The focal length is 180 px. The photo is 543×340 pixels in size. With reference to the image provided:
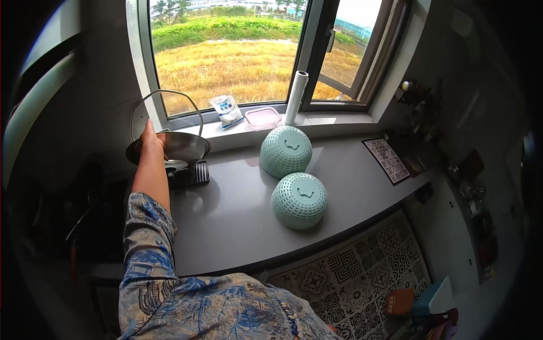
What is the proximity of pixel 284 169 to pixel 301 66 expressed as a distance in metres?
0.540

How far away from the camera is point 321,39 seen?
617mm

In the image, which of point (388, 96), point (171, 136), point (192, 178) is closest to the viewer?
point (171, 136)

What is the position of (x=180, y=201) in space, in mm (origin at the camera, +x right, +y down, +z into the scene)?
(-402, 127, 722)

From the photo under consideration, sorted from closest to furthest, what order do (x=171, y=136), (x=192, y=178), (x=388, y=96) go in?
(x=171, y=136) → (x=192, y=178) → (x=388, y=96)

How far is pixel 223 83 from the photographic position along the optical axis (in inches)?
158.00

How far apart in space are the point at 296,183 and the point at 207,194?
1.411 feet

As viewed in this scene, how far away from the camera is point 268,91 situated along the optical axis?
352.7 centimetres

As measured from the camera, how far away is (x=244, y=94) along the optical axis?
11.203 feet

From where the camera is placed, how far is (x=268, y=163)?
2.583 ft

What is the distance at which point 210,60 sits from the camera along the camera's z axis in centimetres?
503.2

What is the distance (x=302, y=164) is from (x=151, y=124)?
61.0cm

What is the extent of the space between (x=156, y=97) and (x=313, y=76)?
2.565 feet

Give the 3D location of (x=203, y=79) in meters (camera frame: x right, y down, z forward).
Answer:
(-1.741, -2.573, 4.010)

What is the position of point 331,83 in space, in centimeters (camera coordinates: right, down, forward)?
(49.6, -70.1, 115.5)

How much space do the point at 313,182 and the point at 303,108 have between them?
0.505m

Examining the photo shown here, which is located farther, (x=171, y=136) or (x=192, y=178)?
(x=192, y=178)

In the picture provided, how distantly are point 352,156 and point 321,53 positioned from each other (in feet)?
3.626

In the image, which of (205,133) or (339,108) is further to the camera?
(339,108)

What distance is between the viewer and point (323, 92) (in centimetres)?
399.0

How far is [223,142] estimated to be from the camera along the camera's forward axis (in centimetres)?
86.7

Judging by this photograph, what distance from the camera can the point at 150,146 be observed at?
0.344 metres

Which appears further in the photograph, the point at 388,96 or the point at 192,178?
the point at 388,96
